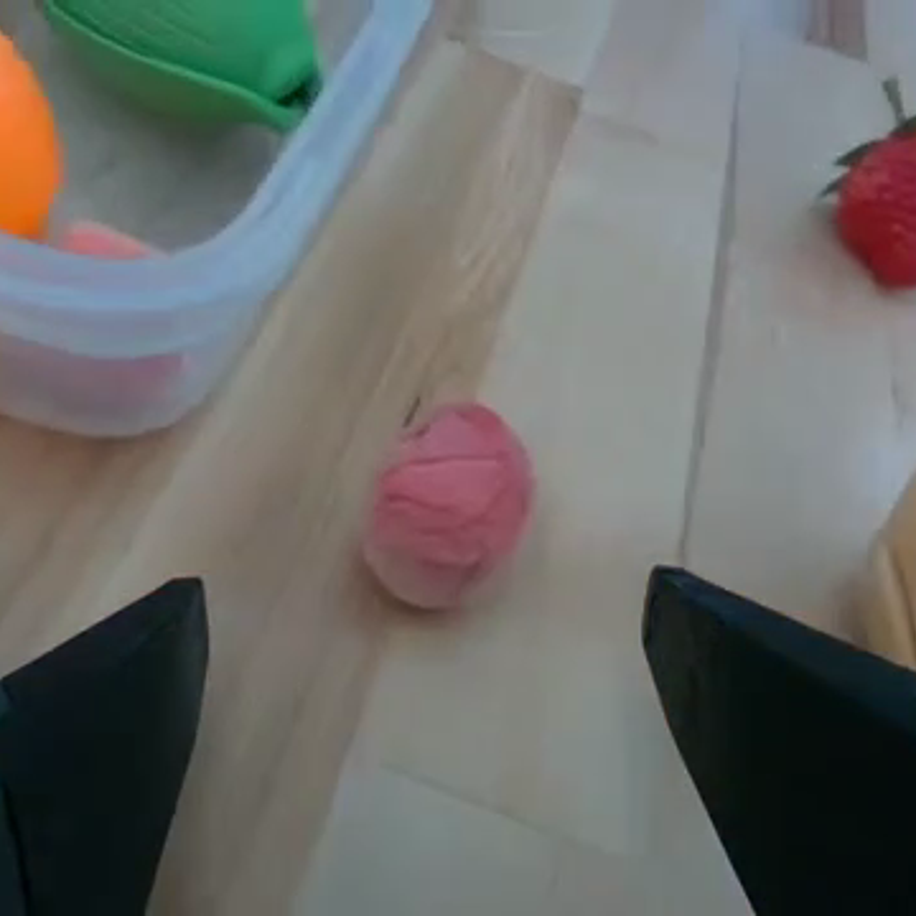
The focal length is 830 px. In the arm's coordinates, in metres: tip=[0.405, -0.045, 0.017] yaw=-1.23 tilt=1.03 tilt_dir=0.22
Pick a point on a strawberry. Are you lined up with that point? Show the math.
Strawberry: at (912, 189)
Spot straight below the gripper: (385, 676)
Offset right in the image ≈ 0.123 m
Offset up in the image ≈ 0.119 m
Image right, in the arm's axes = (cos(yaw), sin(yaw)) = (cos(-1.23), sin(-1.23)) = (0.334, -0.942)
Image up, in the arm's axes = (-sin(yaw), cos(yaw)) = (0.942, 0.334)
Move = offset right * image right + offset up * image up = 0.123 * (0.334, -0.942) + 0.119 * (0.942, 0.334) = (0.153, -0.076) m
Target = tip + move = (0.405, -0.045) + (0.153, -0.076) = (0.558, -0.121) m
Length of the move = sqrt(0.153^2 + (-0.076)^2) = 0.171 m
Lined up (within 0.02 m)? 0.171 >= 0.02, so no
